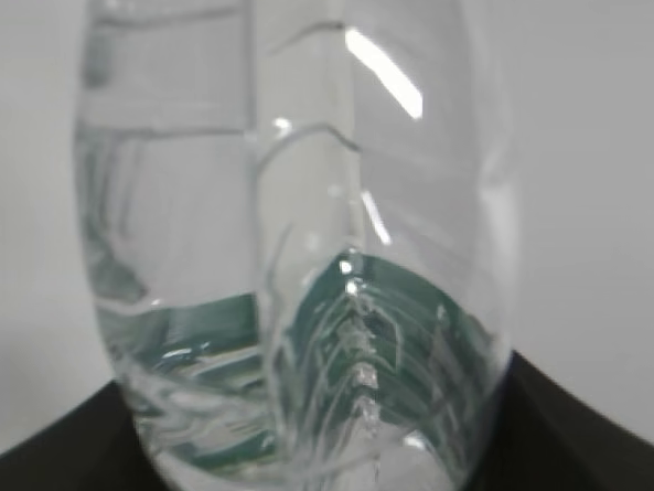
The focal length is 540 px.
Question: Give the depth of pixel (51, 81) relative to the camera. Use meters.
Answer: 0.217

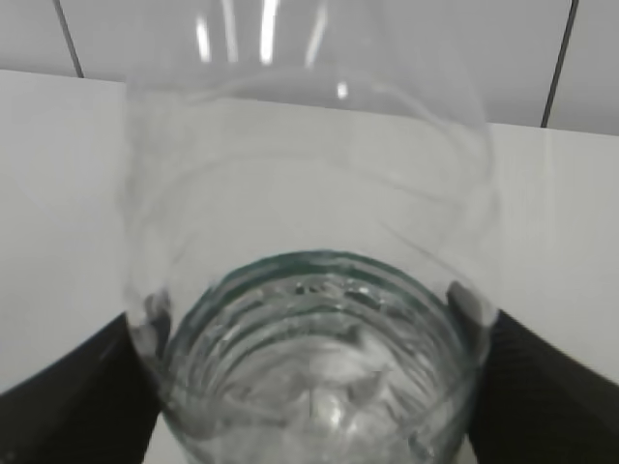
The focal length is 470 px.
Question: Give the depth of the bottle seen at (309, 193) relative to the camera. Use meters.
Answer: 0.286

